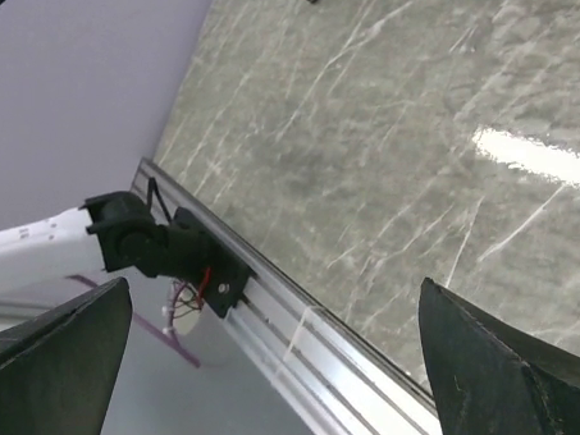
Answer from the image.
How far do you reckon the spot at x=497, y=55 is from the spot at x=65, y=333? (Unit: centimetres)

About 38.3 cm.

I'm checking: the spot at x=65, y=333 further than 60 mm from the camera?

Yes

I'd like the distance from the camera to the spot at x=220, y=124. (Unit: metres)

About 0.694 m from the camera.

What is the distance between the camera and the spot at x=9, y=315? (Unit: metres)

Its depth is about 0.797 m.

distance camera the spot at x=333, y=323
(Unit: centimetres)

That's 45.8 cm.

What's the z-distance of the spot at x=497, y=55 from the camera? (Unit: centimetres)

I'd estimate 39.0 cm.

